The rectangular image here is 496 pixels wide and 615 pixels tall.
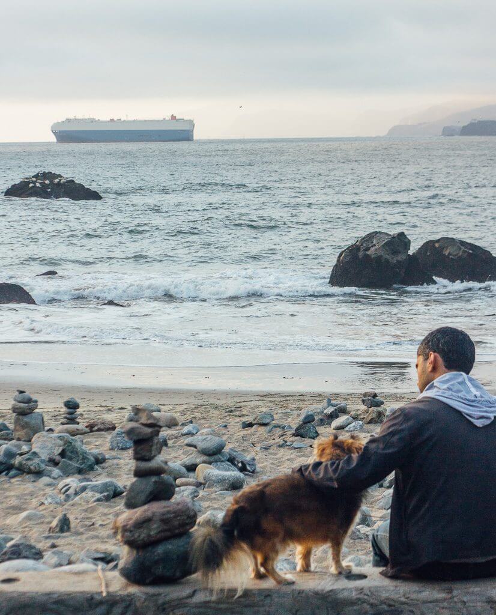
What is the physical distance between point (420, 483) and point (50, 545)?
261 cm

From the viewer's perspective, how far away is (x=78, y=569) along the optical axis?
10.9 ft

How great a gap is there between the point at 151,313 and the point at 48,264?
32.3ft

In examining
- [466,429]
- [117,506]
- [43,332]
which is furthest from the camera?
[43,332]

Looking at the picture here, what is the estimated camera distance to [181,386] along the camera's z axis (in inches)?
364

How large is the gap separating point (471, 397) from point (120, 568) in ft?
5.64

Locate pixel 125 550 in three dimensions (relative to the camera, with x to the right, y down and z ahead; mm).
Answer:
(-554, 1097, 3041)

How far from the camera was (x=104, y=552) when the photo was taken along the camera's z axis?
13.3ft

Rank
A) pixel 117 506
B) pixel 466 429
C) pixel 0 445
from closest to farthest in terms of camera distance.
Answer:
pixel 466 429 < pixel 117 506 < pixel 0 445

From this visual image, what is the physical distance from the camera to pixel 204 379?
31.6 feet

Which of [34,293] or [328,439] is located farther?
[34,293]

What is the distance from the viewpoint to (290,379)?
31.7 ft

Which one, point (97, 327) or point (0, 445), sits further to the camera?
point (97, 327)

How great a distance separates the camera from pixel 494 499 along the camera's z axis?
2.62m

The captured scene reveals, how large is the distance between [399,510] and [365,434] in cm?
392

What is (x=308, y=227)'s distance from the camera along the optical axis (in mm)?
33750

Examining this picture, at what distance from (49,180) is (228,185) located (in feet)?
49.1

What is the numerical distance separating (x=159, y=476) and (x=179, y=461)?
2797 mm

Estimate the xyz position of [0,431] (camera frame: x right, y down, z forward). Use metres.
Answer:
(-2.42, 1.21, 6.60)

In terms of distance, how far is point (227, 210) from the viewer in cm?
4072

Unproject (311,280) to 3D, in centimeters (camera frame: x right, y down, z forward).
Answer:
(196, -84, 2069)

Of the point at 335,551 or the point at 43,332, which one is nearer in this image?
the point at 335,551

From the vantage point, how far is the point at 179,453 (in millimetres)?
6164
